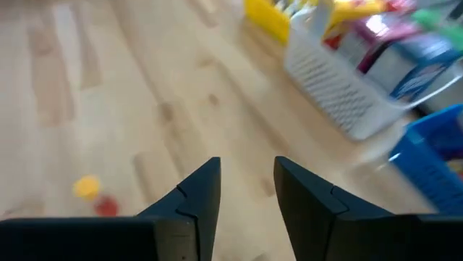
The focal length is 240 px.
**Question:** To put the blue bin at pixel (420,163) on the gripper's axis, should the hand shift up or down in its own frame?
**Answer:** down

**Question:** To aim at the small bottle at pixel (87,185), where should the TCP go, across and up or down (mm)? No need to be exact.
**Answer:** left: 122, down: 50

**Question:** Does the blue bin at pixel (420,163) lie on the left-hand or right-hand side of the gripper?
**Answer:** right

